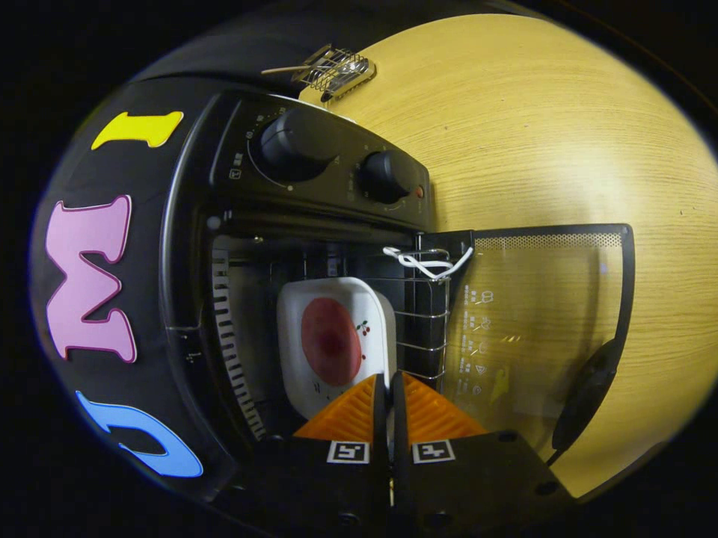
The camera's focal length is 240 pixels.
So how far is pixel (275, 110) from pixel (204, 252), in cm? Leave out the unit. 9.0
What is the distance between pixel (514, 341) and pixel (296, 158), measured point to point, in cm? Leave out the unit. 20.2
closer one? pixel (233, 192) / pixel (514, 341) pixel (233, 192)
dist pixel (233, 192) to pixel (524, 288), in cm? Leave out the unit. 19.5
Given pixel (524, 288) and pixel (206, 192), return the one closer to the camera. pixel (206, 192)
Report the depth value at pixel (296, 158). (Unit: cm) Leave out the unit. 9.7
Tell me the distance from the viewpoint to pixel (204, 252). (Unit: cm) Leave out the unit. 9.6
